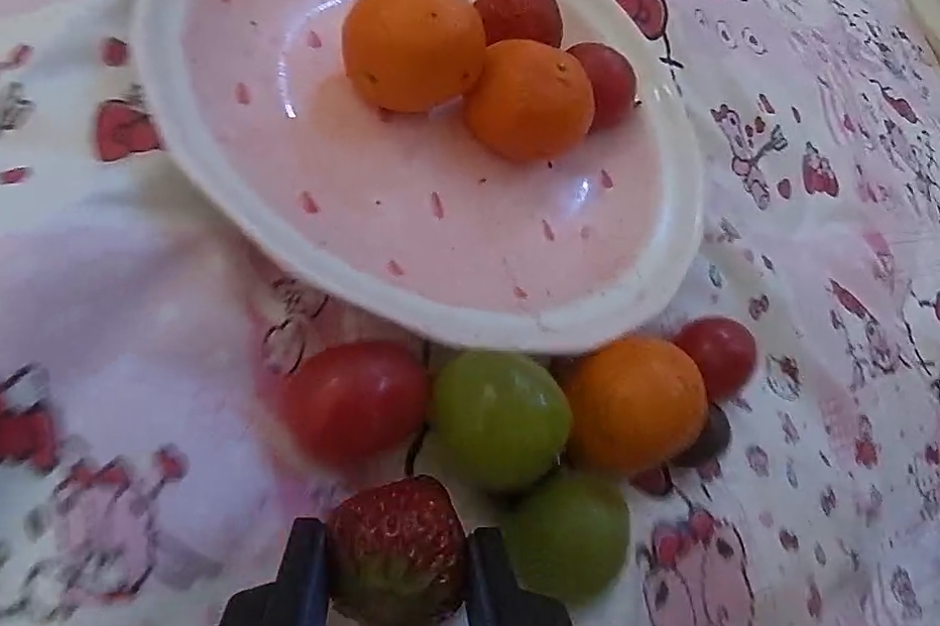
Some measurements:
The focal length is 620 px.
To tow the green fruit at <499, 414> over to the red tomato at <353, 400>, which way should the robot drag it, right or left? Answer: Left.
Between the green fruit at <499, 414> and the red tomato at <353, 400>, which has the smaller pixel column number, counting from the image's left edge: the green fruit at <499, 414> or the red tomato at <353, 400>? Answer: The red tomato.
